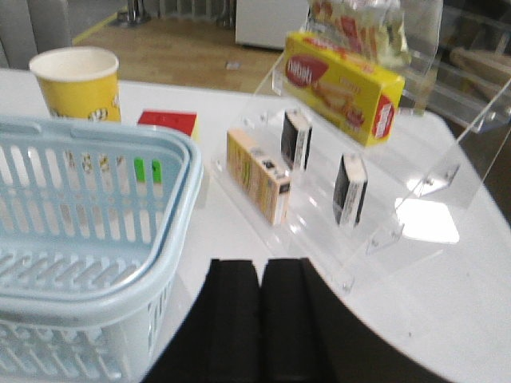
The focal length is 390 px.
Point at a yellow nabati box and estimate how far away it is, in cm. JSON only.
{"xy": [352, 91], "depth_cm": 47.3}
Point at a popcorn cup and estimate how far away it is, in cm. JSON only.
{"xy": [77, 76], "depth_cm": 57.2}
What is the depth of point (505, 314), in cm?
48.0
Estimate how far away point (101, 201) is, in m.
0.459
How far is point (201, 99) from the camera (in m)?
0.880
